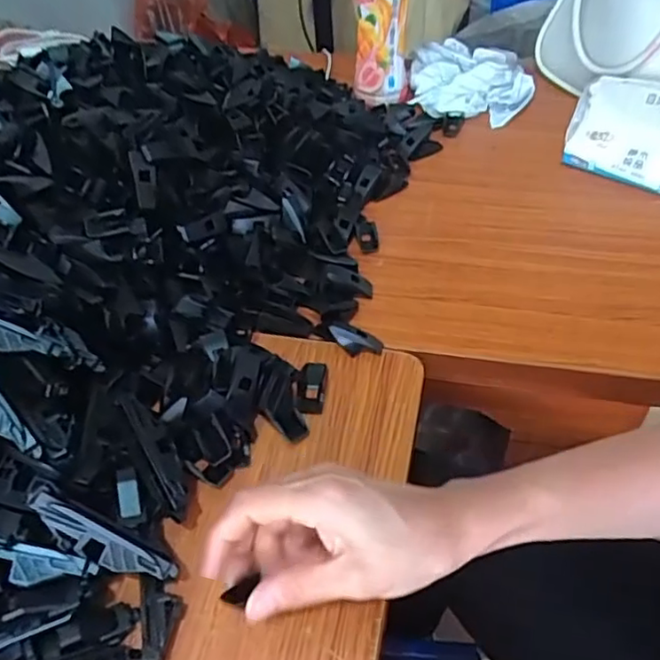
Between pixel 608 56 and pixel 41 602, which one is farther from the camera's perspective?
pixel 608 56

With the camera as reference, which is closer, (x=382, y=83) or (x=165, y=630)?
(x=165, y=630)

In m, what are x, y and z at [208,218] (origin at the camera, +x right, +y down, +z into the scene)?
(-0.092, -0.085, 0.485)

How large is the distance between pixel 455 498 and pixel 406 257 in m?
0.265

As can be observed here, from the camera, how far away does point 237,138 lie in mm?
536

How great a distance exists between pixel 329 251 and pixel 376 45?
0.285 meters

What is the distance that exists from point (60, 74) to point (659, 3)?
54.4 centimetres

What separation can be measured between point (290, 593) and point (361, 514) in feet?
0.166

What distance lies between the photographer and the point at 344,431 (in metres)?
0.410

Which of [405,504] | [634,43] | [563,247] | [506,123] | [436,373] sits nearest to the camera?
[405,504]

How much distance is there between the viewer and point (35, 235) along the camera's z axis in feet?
1.514

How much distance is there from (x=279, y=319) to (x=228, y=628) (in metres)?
0.228

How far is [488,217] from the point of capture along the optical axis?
0.562 meters

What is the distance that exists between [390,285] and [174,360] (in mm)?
183

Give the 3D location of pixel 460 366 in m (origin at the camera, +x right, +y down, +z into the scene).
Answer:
(0.099, 0.028, 0.455)

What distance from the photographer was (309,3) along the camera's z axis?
1.284 m

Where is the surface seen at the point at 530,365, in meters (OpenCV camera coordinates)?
(0.147, 0.026, 0.439)

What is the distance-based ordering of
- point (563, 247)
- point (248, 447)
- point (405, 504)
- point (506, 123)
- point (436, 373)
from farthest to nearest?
point (506, 123)
point (563, 247)
point (436, 373)
point (248, 447)
point (405, 504)

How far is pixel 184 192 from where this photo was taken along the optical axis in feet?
1.562

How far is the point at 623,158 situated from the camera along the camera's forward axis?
0.573m

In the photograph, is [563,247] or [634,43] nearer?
[563,247]

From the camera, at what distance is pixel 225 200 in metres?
0.494

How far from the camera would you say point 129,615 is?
1.086ft
